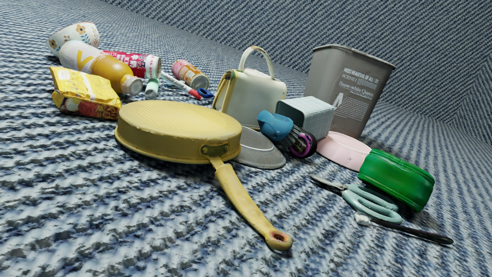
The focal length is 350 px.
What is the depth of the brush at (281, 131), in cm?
73.1
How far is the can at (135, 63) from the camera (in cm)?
79.7
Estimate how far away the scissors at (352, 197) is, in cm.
63.4
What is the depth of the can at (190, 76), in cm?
97.6
